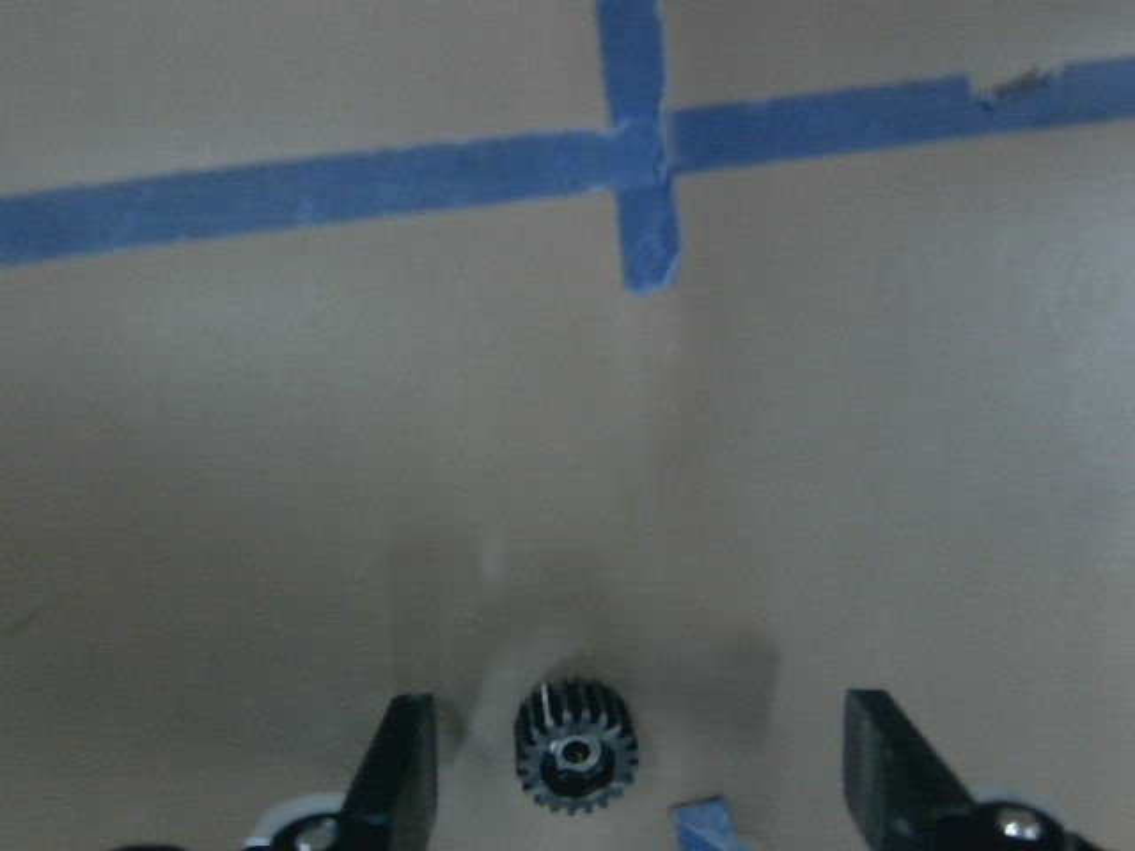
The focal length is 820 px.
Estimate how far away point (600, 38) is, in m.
0.124
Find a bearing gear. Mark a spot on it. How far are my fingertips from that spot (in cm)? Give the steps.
Where the fingertips would meet: pixel (635, 723), depth: about 16.0 cm
Bearing gear: pixel (577, 749), depth: about 15.2 cm
Forward = object depth - fingertip depth = 15.2 - 16.0 = -0.8 cm
Right of the fingertips: about -1.1 cm
Down from the fingertips: about 0.2 cm
Distance = sqrt(forward^2 + right^2 + down^2) = sqrt((-0.8)^2 + (-1.1)^2 + 0.2^2) = 1.4 cm
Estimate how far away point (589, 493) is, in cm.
14.3
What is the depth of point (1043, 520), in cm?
15.6
